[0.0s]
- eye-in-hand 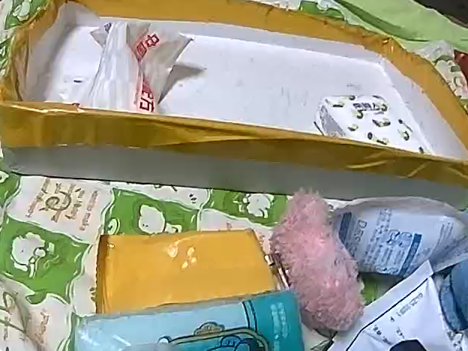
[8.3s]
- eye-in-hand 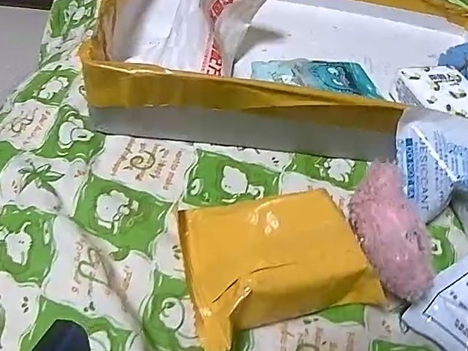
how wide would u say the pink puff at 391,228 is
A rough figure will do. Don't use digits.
Three centimetres.
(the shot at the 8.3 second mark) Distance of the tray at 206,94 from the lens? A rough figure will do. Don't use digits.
Twenty-two centimetres.
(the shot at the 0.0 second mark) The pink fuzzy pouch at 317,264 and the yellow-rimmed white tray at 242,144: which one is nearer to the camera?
The pink fuzzy pouch.
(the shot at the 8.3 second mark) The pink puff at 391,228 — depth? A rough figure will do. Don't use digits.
Eighteen centimetres.
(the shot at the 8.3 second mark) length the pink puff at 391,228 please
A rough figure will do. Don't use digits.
Five centimetres.
